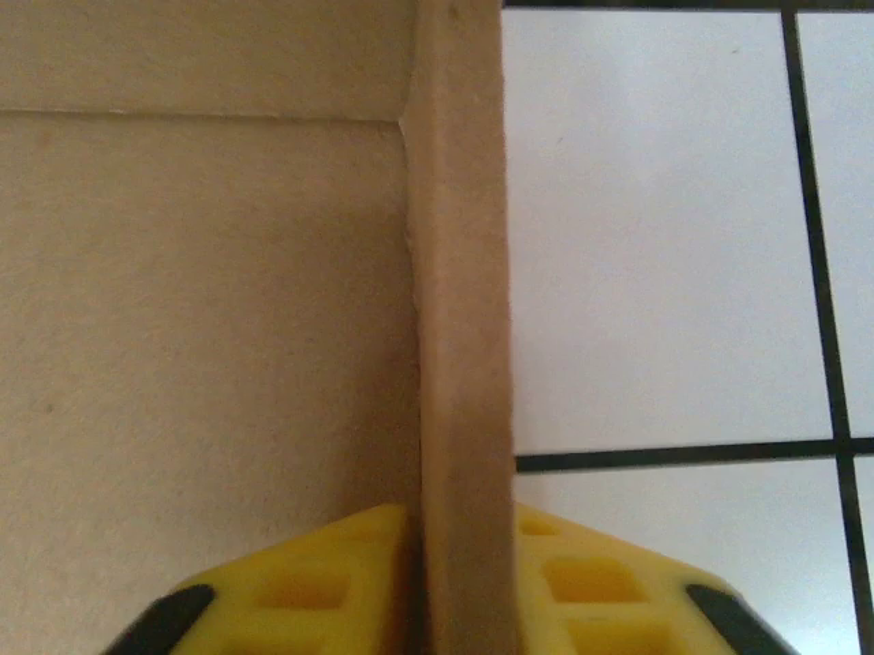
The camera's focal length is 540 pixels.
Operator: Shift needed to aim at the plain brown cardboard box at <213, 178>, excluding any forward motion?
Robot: 4.4 centimeters to the left and 5.3 centimeters up
